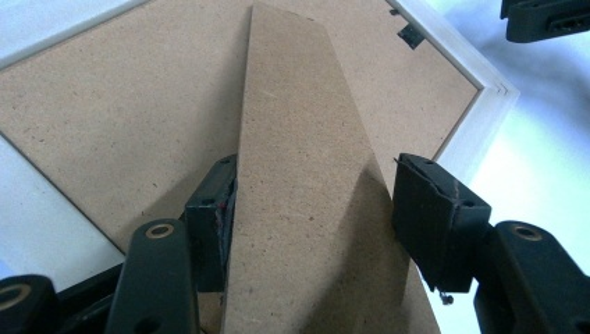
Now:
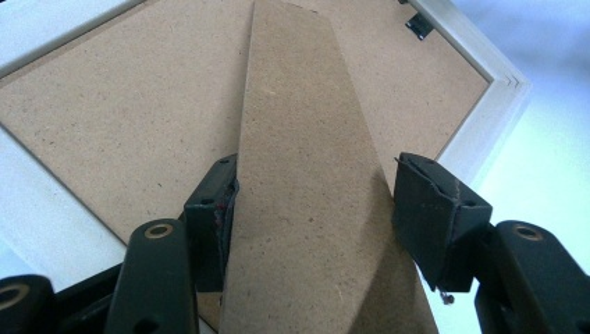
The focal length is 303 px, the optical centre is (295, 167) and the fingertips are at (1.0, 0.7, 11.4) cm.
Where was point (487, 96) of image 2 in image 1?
[479, 103]
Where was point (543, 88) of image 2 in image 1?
[530, 96]
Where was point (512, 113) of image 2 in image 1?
[503, 119]
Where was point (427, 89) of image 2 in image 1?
[421, 95]
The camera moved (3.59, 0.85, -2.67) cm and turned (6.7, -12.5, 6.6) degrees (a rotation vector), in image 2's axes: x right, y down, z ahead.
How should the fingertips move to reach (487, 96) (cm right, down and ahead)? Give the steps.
Match in image 1: (479, 103)
Lens distortion: small
Without the rotation = (479, 103) rotated by (-6.7, 12.5, -6.6) degrees = (570, 104)
Shift in x = 570 − 487 = 83 px
Pixels from centre = 570 − 295 = 275 px
Depth = (focal length × move right − pixels from centre × move ahead) ÷ shift = (303 × 3.59 − 275 × (-2.67)) ÷ 83 = (1087.77 − (-734.25)) ÷ 83 = 1822.02 ÷ 83 = 22.0 cm
Right of the camera ≈ 14.2 cm
Down from the camera ≈ -5.2 cm
Offset = (right, down, depth) − fingertips = (14.2, -5.2, 22.0) − (1.0, 0.7, 11.4) = (13.2, -5.9, 10.6) cm
Would the fingertips close on that exact spot? no
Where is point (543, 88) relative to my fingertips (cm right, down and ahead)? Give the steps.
Match in image 1: (530, 96)
Lens distortion: small
Without the rotation = (530, 96) rotated by (-6.7, 12.5, -6.6) degrees = (639, 85)
Shift in x = 639 − 543 = 96 px
Pixels from centre = 639 − 295 = 344 px
Depth = (focal length × move right − pixels from centre × move ahead) ÷ shift = (303 × 3.59 − 344 × (-2.67)) ÷ 96 = (1087.77 − (-918.48)) ÷ 96 = 2006.25 ÷ 96 = 20.9 cm
Right of the camera ≈ 17.3 cm
Down from the camera ≈ -5.5 cm
Offset = (right, down, depth) − fingertips = (17.3, -5.5, 20.9) − (1.0, 0.7, 11.4) = (16.3, -6.2, 9.5) cm
Would the fingertips close on that exact spot? no
